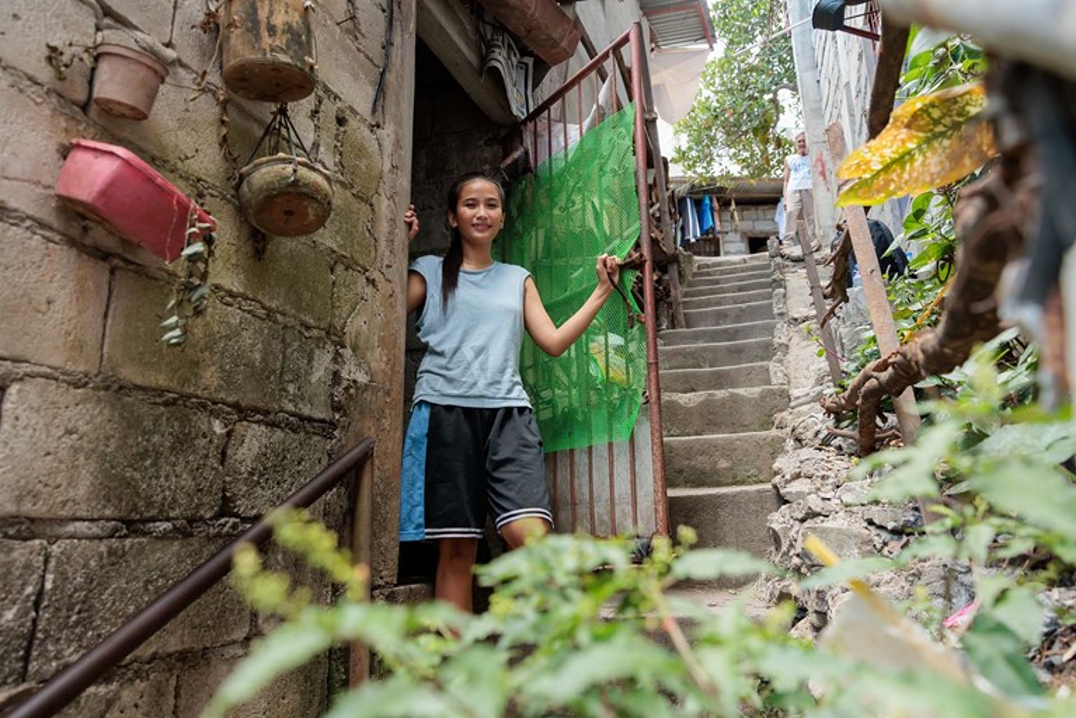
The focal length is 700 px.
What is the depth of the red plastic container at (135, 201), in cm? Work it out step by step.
Opposite edges: (70, 144), (215, 229)
Physical span ≈ 32.7 cm
Span in the image = √((215 − 70)² + (229 − 144)²) = 168 px
Distance from the camera = focal length × physical span ÷ span in the image = 700 × 32.7 ÷ 168 = 136.3 cm
